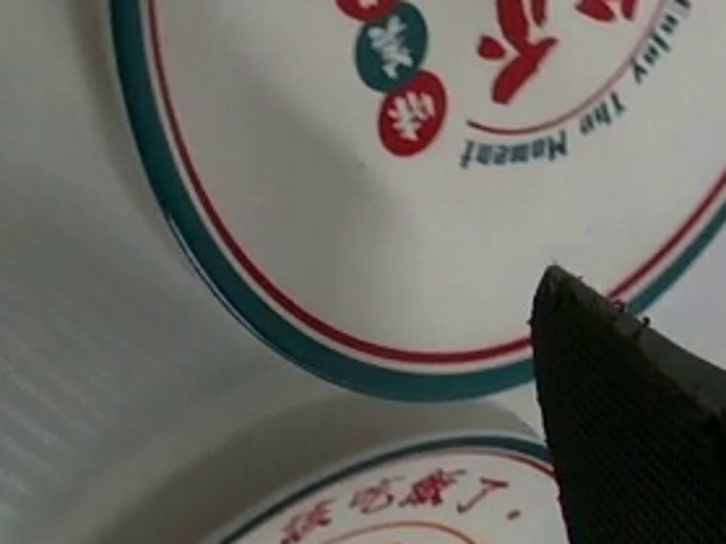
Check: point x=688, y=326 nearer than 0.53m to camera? Yes
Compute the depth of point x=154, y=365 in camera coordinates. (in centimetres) 17.8
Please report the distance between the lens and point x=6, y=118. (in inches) 5.7
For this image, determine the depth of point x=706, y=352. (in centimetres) 29.2
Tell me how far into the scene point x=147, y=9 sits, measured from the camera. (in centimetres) 14.1
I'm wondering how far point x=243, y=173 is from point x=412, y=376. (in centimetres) 5.5
